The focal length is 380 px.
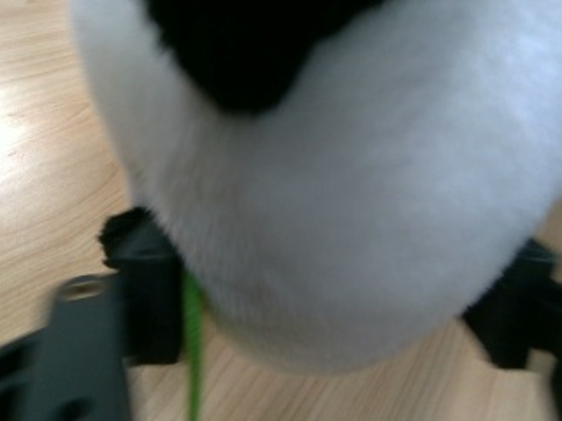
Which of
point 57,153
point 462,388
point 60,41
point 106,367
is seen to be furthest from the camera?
point 60,41

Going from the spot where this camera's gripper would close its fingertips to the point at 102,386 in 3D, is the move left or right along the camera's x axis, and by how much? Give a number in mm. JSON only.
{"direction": "left", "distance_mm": 33}

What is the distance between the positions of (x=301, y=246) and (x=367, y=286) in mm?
13

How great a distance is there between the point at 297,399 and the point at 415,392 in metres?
0.056

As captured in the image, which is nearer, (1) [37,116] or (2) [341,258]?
(2) [341,258]

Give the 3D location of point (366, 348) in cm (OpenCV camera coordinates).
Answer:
(1.6, 2.6, 7.3)

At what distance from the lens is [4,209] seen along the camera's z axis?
190mm

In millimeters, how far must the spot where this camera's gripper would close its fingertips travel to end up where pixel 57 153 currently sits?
185

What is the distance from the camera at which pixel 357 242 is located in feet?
0.198

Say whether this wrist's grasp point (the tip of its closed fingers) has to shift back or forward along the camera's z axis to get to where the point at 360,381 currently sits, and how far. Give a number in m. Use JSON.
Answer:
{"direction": "forward", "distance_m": 0.059}

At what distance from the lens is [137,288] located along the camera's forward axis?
2.84 inches

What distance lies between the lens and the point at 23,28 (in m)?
0.309

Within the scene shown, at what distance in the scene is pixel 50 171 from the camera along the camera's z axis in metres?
0.213

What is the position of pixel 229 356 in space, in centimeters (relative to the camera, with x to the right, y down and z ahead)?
(-2.3, 6.4, 16.5)

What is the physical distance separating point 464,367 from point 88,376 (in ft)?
0.616

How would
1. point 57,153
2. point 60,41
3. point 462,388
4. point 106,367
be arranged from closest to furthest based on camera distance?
point 106,367
point 462,388
point 57,153
point 60,41

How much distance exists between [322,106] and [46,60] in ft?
1.020

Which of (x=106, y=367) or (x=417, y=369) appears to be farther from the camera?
(x=417, y=369)

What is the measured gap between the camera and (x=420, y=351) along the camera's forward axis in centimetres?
18.8

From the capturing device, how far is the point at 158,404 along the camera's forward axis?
0.147m

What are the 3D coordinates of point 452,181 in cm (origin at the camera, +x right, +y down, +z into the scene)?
(2.5, -0.4, 5.6)

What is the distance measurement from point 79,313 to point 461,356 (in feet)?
0.614

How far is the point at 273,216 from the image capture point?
0.062 m

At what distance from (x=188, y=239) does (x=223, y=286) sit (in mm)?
11

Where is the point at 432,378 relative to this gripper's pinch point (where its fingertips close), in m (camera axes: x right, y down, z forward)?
(0.062, 0.073, 0.067)

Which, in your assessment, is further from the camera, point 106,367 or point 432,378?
point 432,378

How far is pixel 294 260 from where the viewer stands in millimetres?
63
